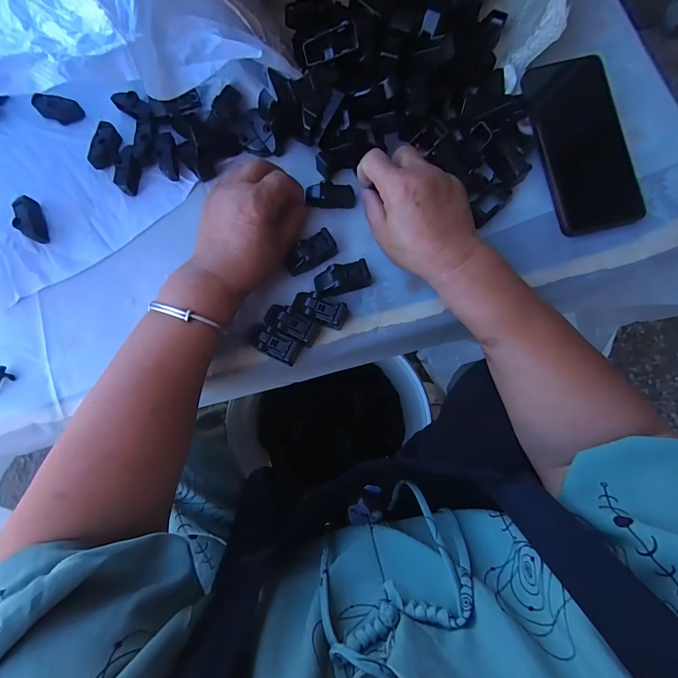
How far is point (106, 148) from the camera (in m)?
0.348
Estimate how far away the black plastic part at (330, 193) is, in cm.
34.5
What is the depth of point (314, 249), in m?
0.324
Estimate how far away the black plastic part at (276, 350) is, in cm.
31.8
